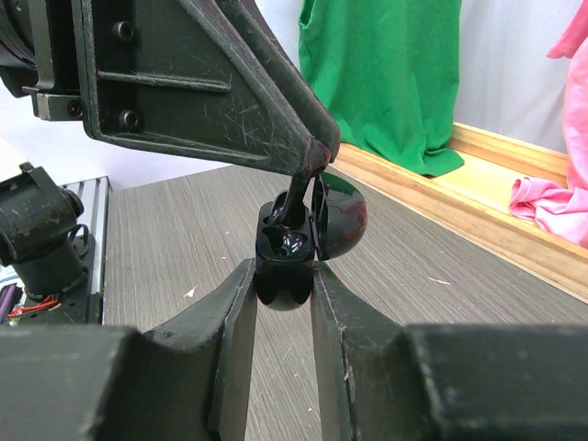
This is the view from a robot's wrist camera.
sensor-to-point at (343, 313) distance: 0.089 m
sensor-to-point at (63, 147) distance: 0.649 m
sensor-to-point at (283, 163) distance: 0.117 m
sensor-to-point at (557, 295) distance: 0.387 m
